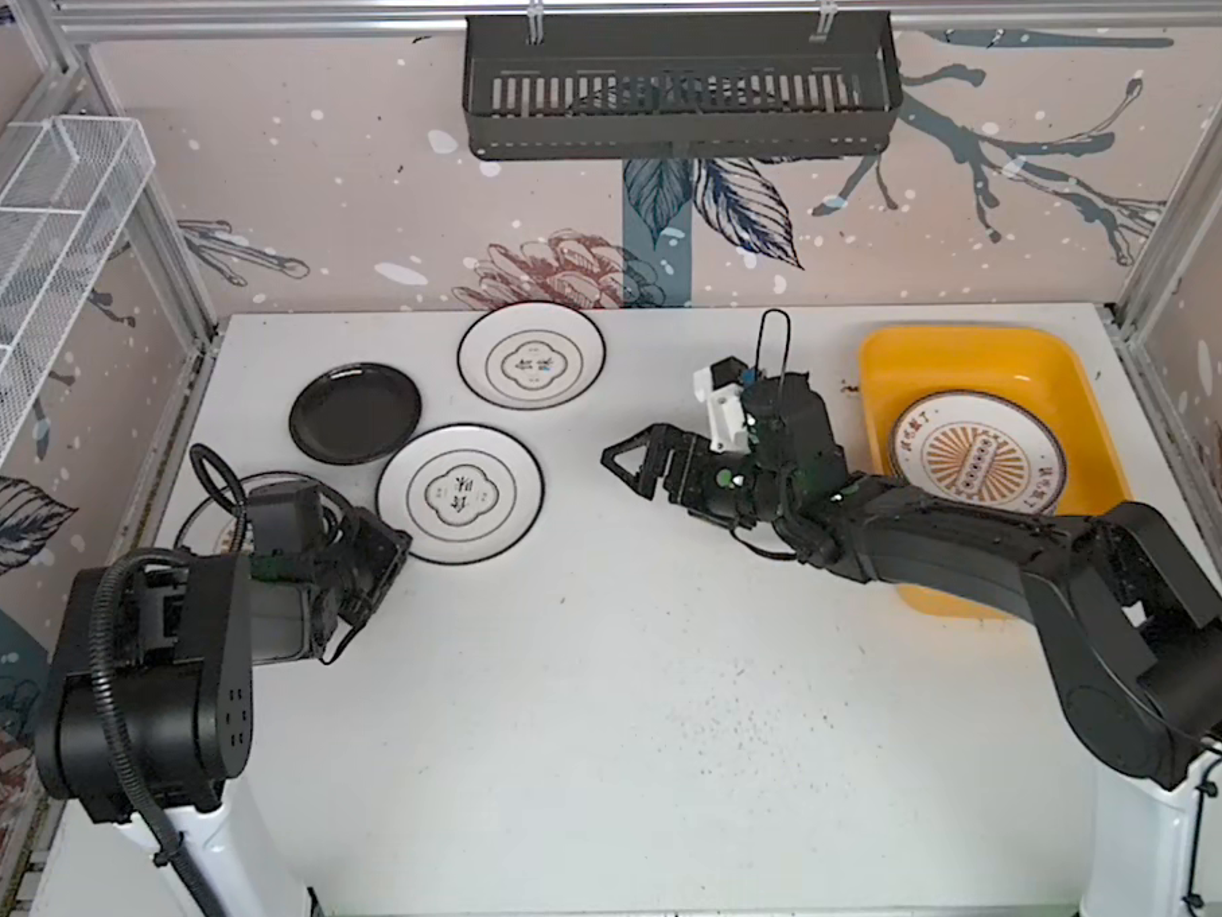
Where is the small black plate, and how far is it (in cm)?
(354, 412), 112.7 cm
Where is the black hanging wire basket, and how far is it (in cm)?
(771, 96), 106.6 cm
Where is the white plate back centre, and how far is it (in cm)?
(517, 356), 118.4 cm
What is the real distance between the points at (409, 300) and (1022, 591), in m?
0.892
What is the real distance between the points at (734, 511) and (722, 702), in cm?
19.9
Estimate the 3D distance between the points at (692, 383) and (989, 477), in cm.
35.6
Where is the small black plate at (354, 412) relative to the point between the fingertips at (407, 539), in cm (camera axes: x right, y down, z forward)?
-8.5, -13.0, 11.3
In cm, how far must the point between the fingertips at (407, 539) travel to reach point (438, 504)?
5.2
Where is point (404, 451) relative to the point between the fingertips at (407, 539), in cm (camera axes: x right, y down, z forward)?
-1.5, -8.8, 5.5
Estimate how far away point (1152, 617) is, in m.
0.573
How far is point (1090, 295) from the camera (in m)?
1.239
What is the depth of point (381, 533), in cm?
90.5
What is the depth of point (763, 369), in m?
0.884
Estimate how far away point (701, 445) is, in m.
0.854
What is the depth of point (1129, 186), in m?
1.129
